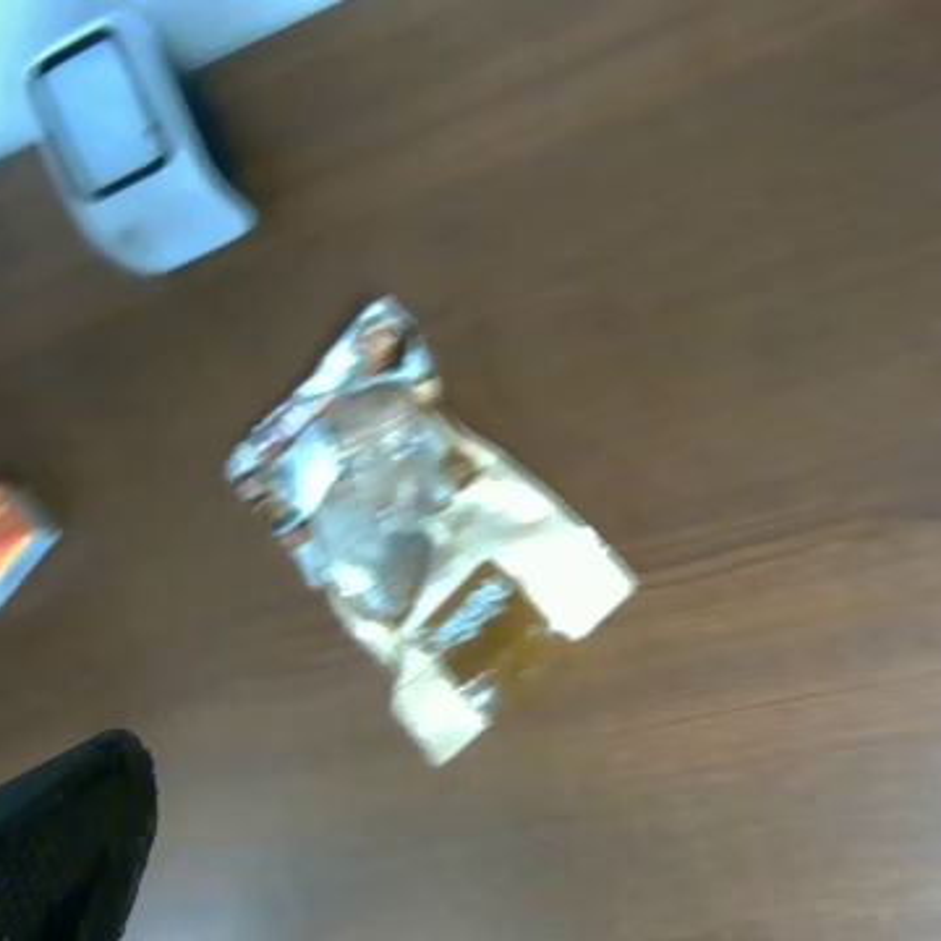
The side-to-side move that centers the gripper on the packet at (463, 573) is 5 cm left.
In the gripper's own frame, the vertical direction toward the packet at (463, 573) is down.
